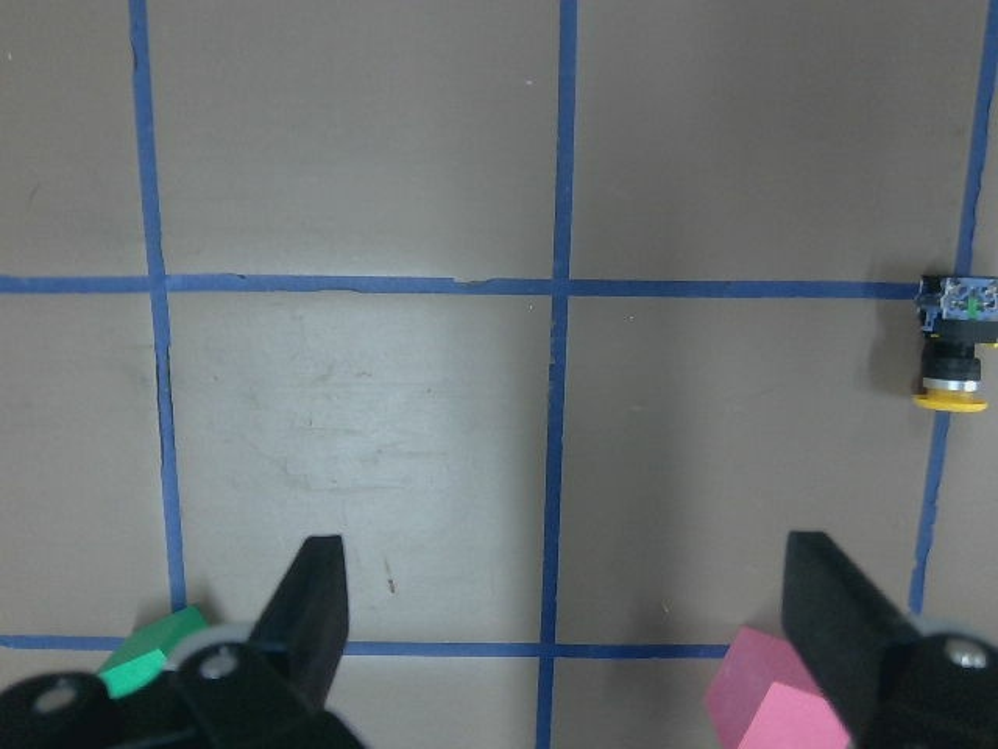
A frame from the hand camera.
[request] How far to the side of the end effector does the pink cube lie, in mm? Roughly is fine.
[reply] 132 to the right
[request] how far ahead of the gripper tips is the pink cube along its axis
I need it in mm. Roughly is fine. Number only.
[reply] 228
